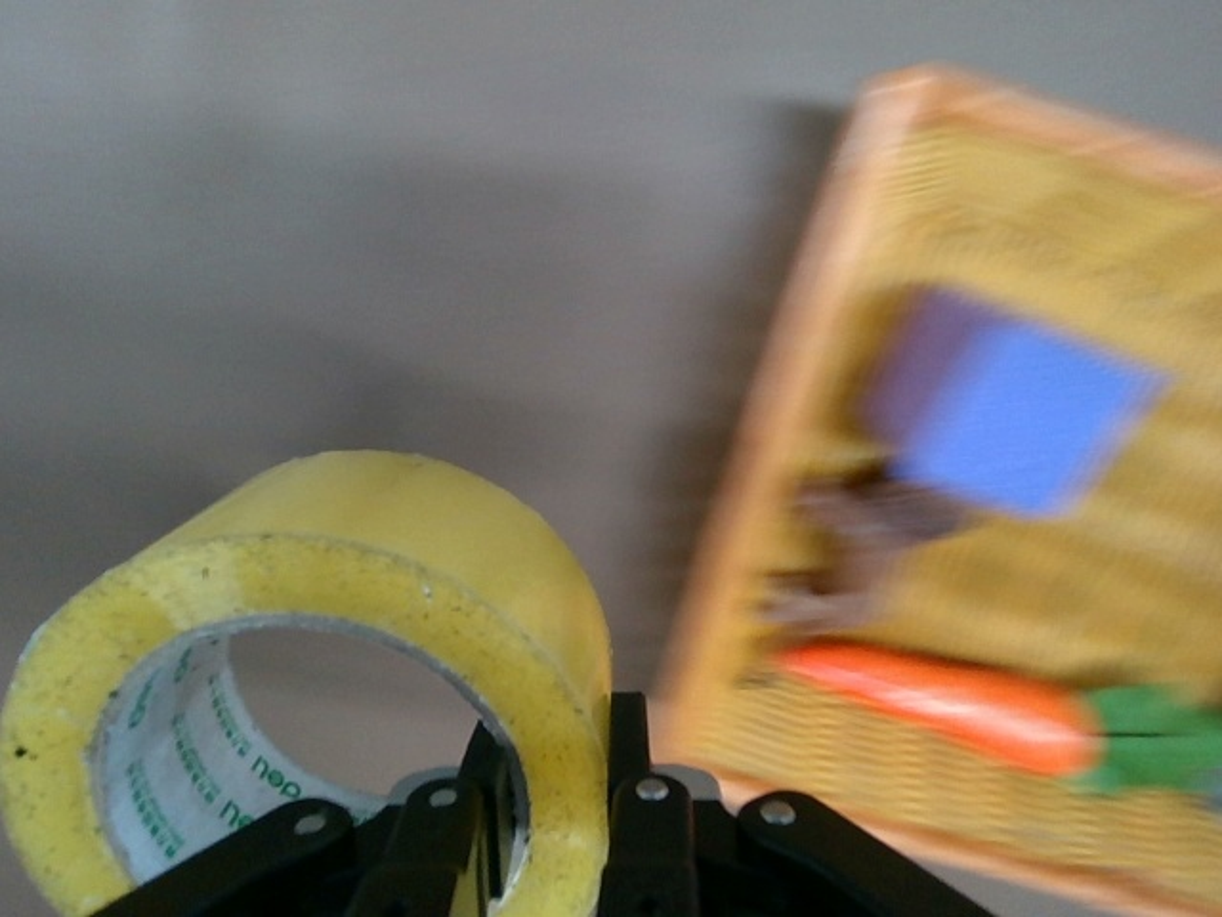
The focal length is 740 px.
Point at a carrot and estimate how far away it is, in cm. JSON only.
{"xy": [1020, 721], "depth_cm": 33.6}
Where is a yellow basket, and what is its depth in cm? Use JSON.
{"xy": [1075, 218], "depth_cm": 26.5}
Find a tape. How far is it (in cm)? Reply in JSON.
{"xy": [138, 759], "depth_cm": 13.4}
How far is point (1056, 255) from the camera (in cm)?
29.1
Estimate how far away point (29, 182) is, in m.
0.30
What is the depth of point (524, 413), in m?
0.33
